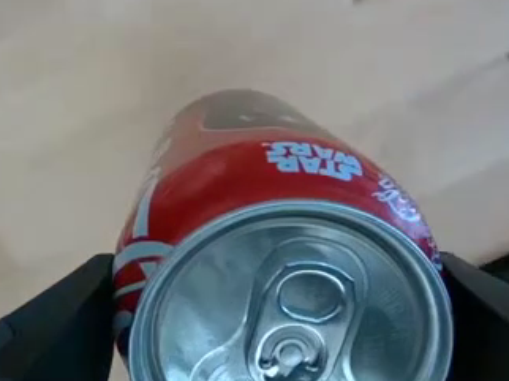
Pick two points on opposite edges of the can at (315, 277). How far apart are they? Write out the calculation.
True size ≈ 5.3 cm
Endpoints: (114, 277), (440, 277)
Size in the image = 440 − 114 = 326 px
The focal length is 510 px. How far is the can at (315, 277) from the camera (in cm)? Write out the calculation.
Distance from the camera = focal length × true size ÷ size in the image = 510 × 5.3 ÷ 326 = 8.3 cm
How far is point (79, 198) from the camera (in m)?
0.233
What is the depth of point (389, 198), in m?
0.082
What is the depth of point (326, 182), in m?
0.079
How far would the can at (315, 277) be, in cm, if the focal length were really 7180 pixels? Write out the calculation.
Distance from the camera = focal length × true size ÷ size in the image = 7180 × 5.3 ÷ 326 = 116.7 cm
